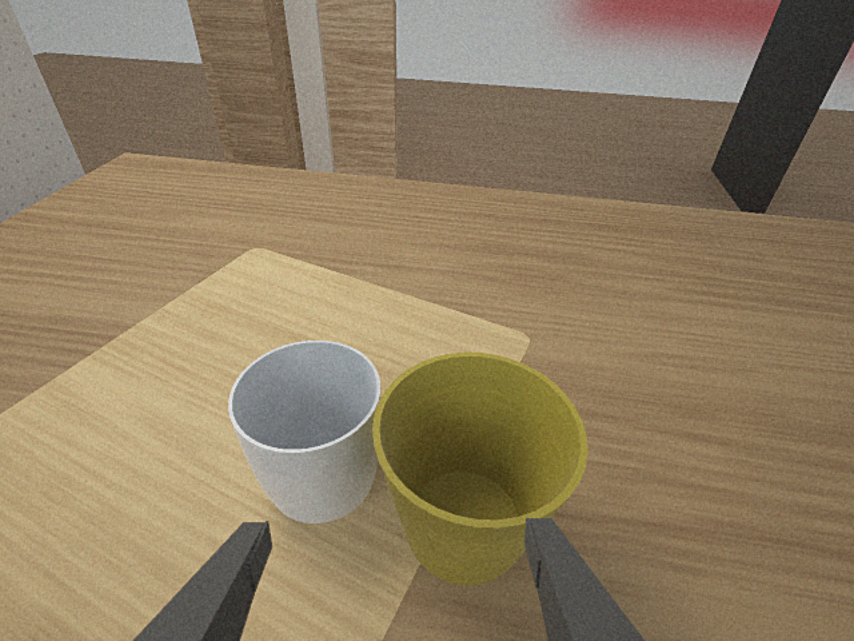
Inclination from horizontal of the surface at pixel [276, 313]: 0°
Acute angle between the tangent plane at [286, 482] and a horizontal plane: 88°
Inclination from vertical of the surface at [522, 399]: 10°
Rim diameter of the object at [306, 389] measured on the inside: 7cm
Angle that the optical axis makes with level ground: 40°
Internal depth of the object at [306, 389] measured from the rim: 7cm
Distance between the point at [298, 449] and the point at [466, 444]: 10cm
